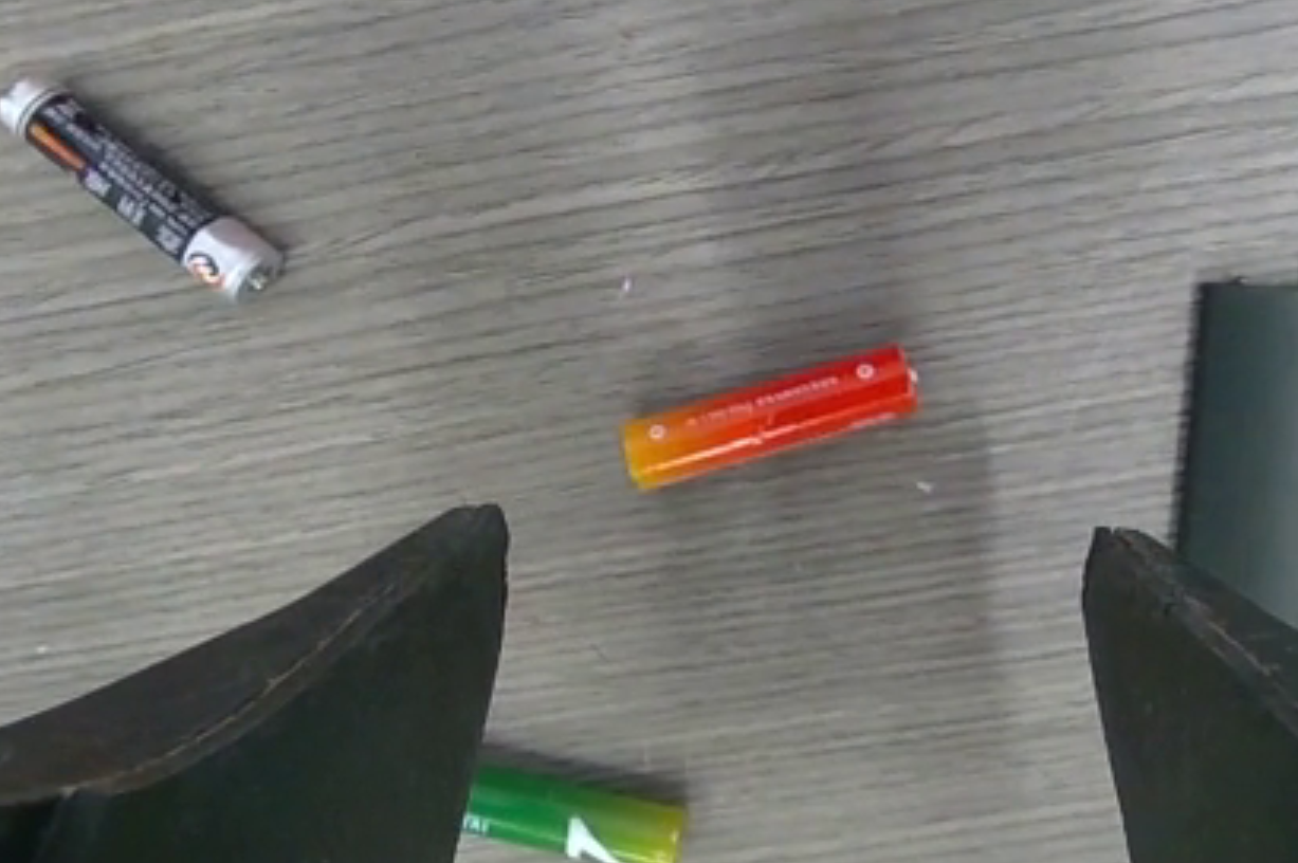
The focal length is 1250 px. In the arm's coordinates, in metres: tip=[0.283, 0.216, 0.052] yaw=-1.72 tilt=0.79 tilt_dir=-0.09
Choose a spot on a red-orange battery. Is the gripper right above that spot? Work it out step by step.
Red-orange battery: pixel (693, 439)
Where the gripper would land: (810, 503)
Offset right in the image ≈ -0.016 m
Offset up in the image ≈ 0.011 m
Image right, in the arm's axes = (cos(yaw), sin(yaw)) = (cos(-1.72), sin(-1.72)) = (-0.149, -0.989)
Image up, in the arm's axes = (-sin(yaw), cos(yaw)) = (0.989, -0.149)
Move = offset right · image right + offset up · image up = -0.016 · (-0.149, -0.989) + 0.011 · (0.989, -0.149) = (0.013, 0.014) m
Goal = tip + move = (0.283, 0.216) + (0.013, 0.014) = (0.296, 0.230) m
Distance to move = √(0.013² + 0.014²) = 0.019 m
Lined up (within 0.02 m)? 0.019 < 0.02, so yes
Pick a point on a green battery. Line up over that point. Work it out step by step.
Green battery: pixel (537, 810)
Where the gripper would land: (810, 503)
Offset right in the image ≈ -0.039 m
Offset up in the image ≈ -0.045 m
Image right, in the arm's axes = (cos(yaw), sin(yaw)) = (cos(-1.72), sin(-1.72)) = (-0.149, -0.989)
Image up, in the arm's axes = (-sin(yaw), cos(yaw)) = (0.989, -0.149)
Move = offset right · image right + offset up · image up = -0.039 · (-0.149, -0.989) + (-0.045) · (0.989, -0.149) = (-0.039, 0.045) m
Goal = tip + move = (0.283, 0.216) + (-0.039, 0.045) = (0.244, 0.261) m
Distance to move = √((-0.039)² + 0.045²) = 0.060 m
Already lined up (within 0.02 m)? 0.060 ≥ 0.02, so no
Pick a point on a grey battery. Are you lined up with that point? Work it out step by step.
Grey battery: pixel (179, 217)
Where the gripper would land: (810, 503)
Offset right in the image ≈ -0.088 m
Offset up in the image ≈ 0.041 m
Image right, in the arm's axes = (cos(yaw), sin(yaw)) = (cos(-1.72), sin(-1.72)) = (-0.149, -0.989)
Image up, in the arm's axes = (-sin(yaw), cos(yaw)) = (0.989, -0.149)
Move = offset right · image right + offset up · image up = -0.088 · (-0.149, -0.989) + 0.041 · (0.989, -0.149) = (0.054, 0.081) m
Goal = tip + move = (0.283, 0.216) + (0.054, 0.081) = (0.337, 0.297) m
Distance to move = √(0.054² + 0.081²) = 0.097 m
Lined up (within 0.02 m)? 0.097 ≥ 0.02, so no
